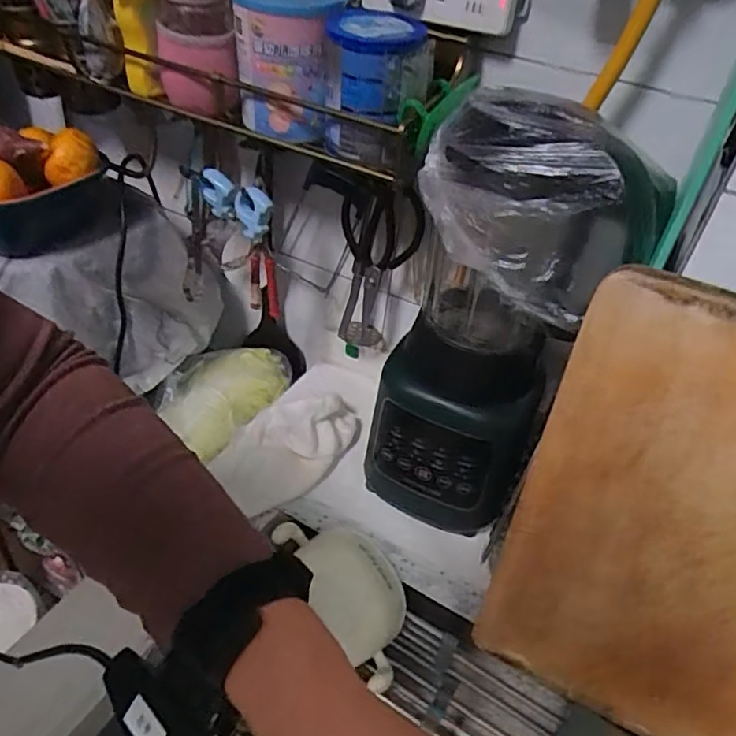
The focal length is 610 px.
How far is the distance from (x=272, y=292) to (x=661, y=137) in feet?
1.536

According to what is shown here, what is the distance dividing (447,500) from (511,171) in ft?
1.145

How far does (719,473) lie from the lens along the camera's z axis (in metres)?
0.401

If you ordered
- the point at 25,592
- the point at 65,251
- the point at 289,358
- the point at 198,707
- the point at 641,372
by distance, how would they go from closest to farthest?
the point at 198,707 → the point at 641,372 → the point at 65,251 → the point at 289,358 → the point at 25,592

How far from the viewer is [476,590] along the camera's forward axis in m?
0.623

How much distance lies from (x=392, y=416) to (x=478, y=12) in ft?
1.312

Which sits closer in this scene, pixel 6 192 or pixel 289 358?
pixel 6 192

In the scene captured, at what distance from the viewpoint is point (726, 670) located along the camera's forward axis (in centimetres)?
45.8

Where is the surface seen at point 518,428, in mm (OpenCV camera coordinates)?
(145, 58, 583)

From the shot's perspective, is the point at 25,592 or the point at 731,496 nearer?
the point at 731,496

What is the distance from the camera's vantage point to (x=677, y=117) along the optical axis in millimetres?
579

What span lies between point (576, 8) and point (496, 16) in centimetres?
7.7

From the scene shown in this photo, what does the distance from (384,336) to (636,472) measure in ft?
1.565

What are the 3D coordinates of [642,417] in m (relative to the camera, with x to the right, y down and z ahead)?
(0.185, 0.033, 0.409)

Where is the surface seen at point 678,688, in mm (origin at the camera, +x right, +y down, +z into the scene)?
(247, 255, 483)

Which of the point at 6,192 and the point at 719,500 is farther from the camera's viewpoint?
the point at 6,192

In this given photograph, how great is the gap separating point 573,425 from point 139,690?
318 millimetres

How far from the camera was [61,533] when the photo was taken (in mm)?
311

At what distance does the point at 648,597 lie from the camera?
1.545 ft

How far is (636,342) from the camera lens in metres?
0.390

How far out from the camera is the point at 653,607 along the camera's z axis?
47.1 centimetres

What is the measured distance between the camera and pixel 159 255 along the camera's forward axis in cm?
78.9

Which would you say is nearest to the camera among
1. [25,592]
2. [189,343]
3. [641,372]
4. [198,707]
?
[198,707]
